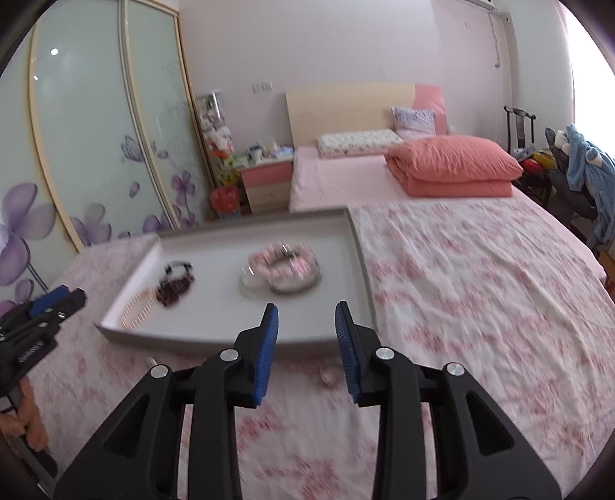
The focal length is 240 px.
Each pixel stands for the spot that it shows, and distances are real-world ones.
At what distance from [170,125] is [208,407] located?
2033mm

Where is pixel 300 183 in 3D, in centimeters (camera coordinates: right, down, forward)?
(-3.8, -38.0, 133.2)

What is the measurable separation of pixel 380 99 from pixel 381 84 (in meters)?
0.154

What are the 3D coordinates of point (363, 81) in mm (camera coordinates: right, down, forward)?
(505, -1492, 1681)

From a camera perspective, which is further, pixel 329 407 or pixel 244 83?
pixel 244 83

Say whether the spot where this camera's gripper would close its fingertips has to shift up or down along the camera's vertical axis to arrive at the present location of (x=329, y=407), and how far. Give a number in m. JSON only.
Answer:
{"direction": "down", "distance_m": 0.081}

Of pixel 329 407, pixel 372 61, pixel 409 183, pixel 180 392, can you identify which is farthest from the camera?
pixel 372 61

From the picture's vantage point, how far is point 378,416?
135 millimetres

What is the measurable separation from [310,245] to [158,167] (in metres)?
1.575

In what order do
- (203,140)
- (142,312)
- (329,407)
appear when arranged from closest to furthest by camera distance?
(329,407) < (142,312) < (203,140)

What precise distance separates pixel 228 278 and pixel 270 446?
20.4 cm

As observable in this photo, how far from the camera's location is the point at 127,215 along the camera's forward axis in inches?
42.62

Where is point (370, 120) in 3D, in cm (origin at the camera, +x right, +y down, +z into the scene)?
(56.0, -113.7, 182.6)

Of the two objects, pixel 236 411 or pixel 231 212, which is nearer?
pixel 236 411

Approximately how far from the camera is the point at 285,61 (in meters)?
1.588

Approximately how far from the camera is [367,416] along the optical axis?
13.7 cm

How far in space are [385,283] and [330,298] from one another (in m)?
0.061

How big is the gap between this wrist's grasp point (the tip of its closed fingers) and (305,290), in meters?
0.121

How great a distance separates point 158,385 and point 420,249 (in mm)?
297

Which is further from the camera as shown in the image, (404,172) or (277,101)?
(277,101)

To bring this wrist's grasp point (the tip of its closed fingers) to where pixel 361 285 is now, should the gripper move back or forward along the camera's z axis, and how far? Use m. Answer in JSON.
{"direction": "forward", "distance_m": 0.108}

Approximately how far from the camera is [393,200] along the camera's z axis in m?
1.039

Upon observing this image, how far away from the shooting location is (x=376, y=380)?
6.8 centimetres

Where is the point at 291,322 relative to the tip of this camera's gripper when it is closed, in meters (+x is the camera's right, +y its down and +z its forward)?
(-0.016, 0.033, 0.091)

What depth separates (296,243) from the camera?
0.310 m

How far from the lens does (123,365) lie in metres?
0.184

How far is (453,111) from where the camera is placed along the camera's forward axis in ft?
5.758
